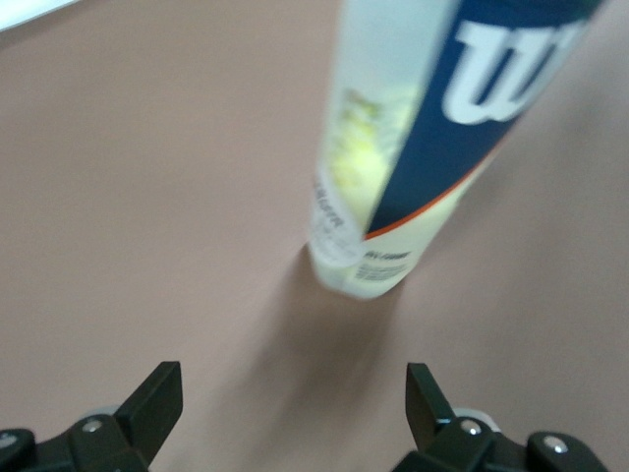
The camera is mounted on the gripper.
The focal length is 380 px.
[request] Can you tell me which is farther away, pixel (49, 395) or pixel (113, 454)?
[reply] pixel (49, 395)
[request] Can you tell me which is farther away, pixel (58, 114) or pixel (190, 298)?
[reply] pixel (58, 114)
[request] Can you tell me which is farther away, pixel (376, 189) or pixel (31, 79)?
[reply] pixel (31, 79)
[request] What distance separates pixel (375, 396) from the camera in cm? Leave out the unit.
[reply] 22.2
[request] Estimate, in the real 3D scene, the distance from pixel (375, 396) to pixel (376, 189). (Unit: cm) Leave out the unit.
[reply] 12.8
[request] What's the straight distance from pixel (190, 298) over to pixel (31, 79) in cm? Leave out the unit.
[reply] 25.8
